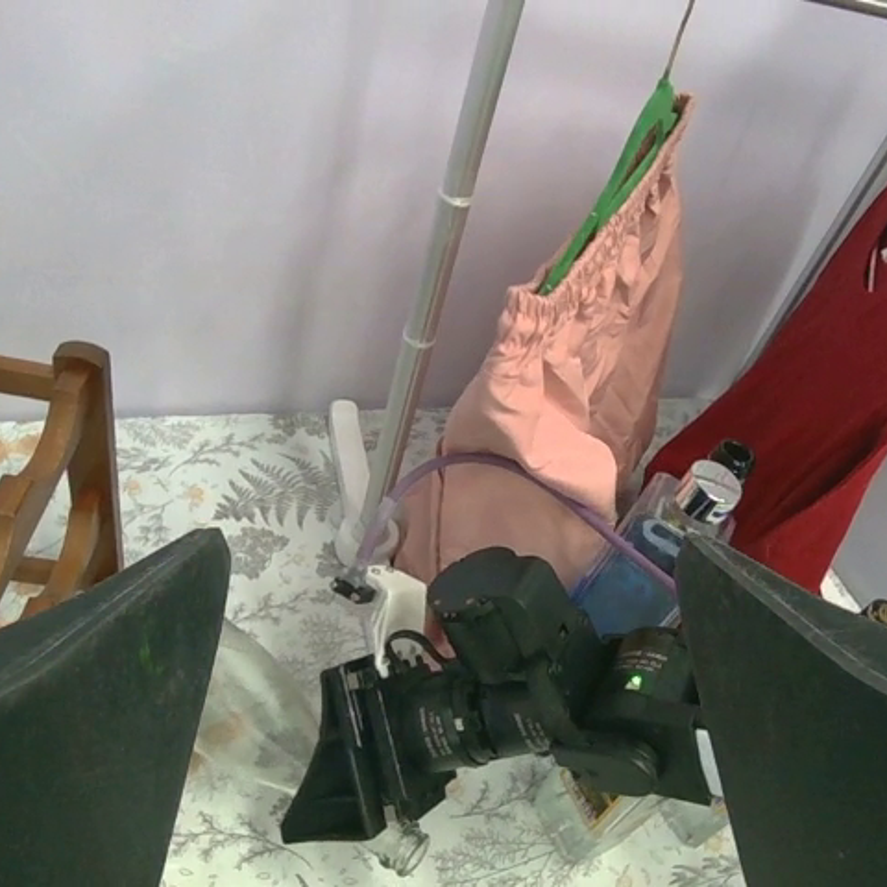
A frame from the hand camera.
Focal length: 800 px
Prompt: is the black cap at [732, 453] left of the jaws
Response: No.

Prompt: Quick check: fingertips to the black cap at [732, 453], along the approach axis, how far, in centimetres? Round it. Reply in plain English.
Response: Moving straight along its axis, the tool tip reaches the level of the black cap at [732, 453] after 27 cm.

